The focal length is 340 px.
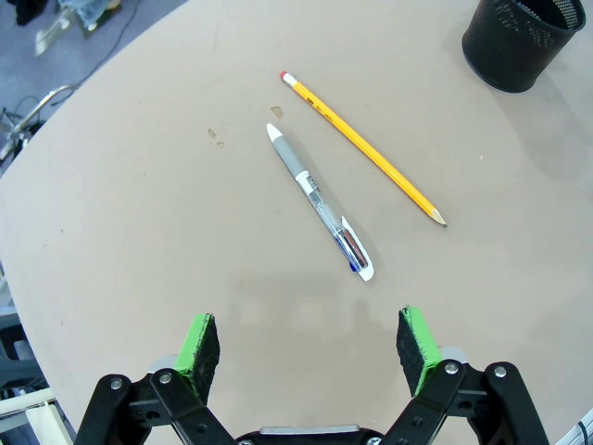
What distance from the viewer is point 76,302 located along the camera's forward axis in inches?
10.80

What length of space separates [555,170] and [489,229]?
8.9cm

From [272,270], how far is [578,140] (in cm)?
30.0

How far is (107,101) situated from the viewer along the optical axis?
296mm

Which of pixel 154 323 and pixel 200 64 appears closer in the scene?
pixel 154 323

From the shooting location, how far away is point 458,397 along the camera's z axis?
0.086m

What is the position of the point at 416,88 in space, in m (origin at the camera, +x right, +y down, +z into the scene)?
(0.100, -0.115, 0.250)

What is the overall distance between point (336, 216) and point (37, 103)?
6.558 ft

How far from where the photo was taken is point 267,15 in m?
0.280

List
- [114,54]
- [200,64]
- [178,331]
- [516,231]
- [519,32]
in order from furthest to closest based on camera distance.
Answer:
1. [114,54]
2. [200,64]
3. [178,331]
4. [516,231]
5. [519,32]

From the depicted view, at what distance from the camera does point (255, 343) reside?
0.244m

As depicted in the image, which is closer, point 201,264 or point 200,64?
point 201,264

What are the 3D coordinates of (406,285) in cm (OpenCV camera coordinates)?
(8.0, 4.2, 23.3)

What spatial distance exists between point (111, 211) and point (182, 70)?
14.9 cm

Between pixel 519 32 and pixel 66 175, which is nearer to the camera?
pixel 519 32

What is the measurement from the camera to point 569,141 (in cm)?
22.3

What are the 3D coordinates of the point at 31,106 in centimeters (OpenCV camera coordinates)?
(-152.1, -69.2, 140.0)

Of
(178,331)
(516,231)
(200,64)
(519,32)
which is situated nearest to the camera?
(519,32)

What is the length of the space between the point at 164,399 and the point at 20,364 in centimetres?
159.7

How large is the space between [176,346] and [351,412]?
5.89 inches

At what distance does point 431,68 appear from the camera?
0.251 meters

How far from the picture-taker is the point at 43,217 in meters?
0.293

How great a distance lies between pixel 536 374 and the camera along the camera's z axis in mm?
205
